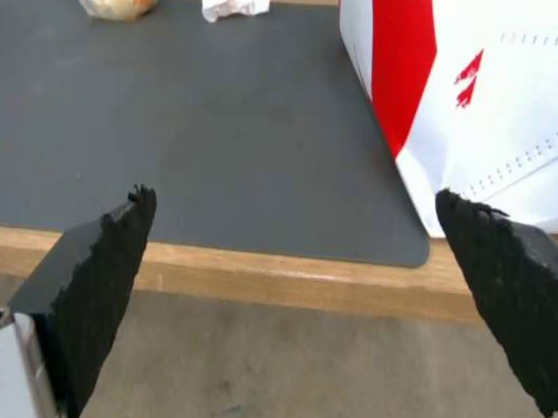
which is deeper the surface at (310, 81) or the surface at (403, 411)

the surface at (403, 411)

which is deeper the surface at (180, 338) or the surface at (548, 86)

the surface at (180, 338)

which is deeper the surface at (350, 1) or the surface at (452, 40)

the surface at (350, 1)

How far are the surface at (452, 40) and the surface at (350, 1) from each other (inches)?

roughly 4.3 in

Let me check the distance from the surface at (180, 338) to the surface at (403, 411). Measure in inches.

roughly 26.3 in

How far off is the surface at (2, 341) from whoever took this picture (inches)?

roughly 2.5 in

